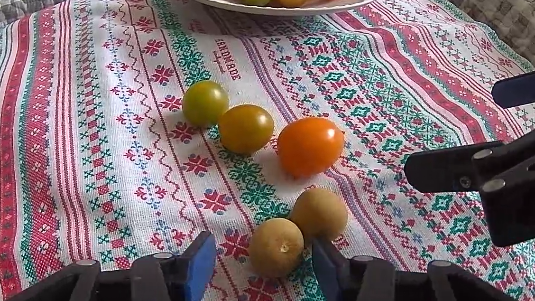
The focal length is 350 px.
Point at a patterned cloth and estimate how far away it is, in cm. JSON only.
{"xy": [37, 119], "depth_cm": 20.7}
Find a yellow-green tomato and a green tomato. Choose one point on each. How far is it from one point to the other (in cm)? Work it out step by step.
Yellow-green tomato: pixel (246, 127), depth ≈ 19.6 cm
Green tomato: pixel (204, 102), depth ≈ 20.6 cm
Gap in the image plane ≈ 3.0 cm
Depth gap = 20.6 − 19.6 = 1.0 cm
Distance = √(gap in the image plane² + depth gap²) = √(3.0² + 1.0²) = 3.2 cm
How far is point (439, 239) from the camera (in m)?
0.172
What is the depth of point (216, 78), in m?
0.244
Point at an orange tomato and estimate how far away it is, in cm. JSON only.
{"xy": [310, 146], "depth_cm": 18.6}
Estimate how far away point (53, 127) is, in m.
0.204
